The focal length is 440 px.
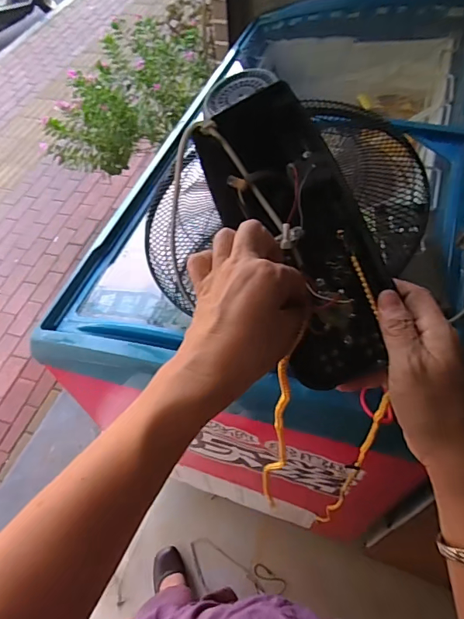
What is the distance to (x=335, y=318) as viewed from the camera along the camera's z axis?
0.331m

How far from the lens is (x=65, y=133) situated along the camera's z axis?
1.722 m

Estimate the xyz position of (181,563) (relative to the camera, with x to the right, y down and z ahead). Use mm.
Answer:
(-137, 687, 1189)

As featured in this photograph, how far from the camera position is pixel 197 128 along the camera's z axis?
38.1 centimetres

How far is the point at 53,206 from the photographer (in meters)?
2.439

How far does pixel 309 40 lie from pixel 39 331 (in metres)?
1.084

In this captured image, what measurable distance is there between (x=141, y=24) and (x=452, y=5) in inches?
49.35

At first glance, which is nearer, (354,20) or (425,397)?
(425,397)

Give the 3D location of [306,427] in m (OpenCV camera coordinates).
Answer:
(0.143, 0.227, 0.850)

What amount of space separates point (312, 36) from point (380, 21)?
186 millimetres

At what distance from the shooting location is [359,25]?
3.784 ft

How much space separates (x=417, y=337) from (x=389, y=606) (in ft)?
3.890

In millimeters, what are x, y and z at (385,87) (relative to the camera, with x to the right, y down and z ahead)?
(411, -597, 1181)

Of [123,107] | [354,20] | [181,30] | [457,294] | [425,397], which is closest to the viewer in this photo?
[425,397]

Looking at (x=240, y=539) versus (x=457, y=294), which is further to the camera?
(x=240, y=539)

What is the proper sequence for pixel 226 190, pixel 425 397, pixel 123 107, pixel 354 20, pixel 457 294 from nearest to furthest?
pixel 425 397 → pixel 226 190 → pixel 457 294 → pixel 354 20 → pixel 123 107

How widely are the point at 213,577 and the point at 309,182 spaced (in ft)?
3.847

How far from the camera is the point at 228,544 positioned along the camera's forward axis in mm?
1205

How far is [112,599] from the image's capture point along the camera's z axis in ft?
3.758

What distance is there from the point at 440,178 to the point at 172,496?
105.4cm

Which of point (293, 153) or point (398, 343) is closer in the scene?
point (398, 343)

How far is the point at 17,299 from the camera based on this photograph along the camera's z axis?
6.794ft

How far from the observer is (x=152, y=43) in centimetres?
186.7
